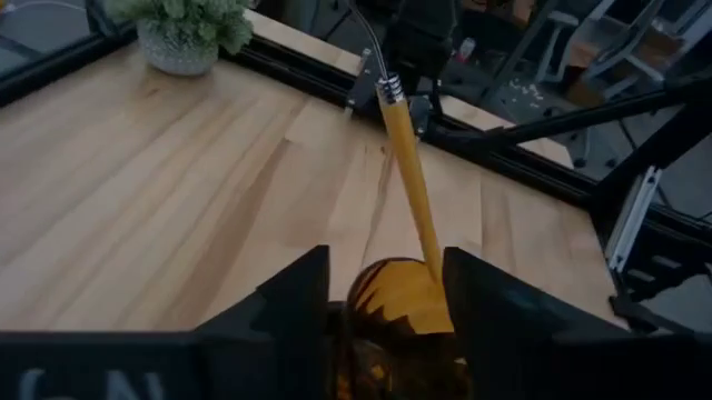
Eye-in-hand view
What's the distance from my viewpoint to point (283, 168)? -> 42.2 centimetres
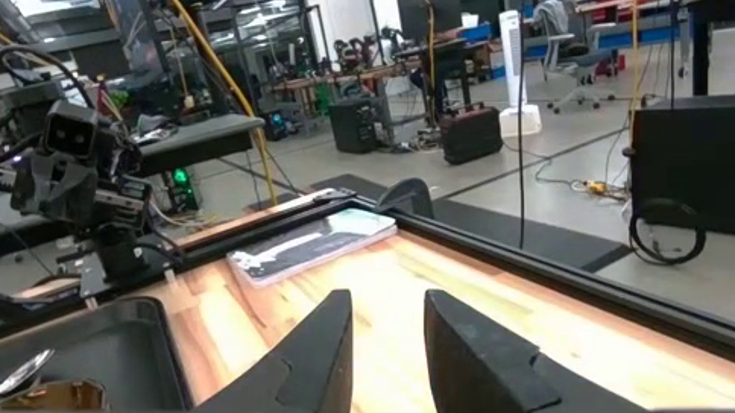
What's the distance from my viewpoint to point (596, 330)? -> 40.3 centimetres
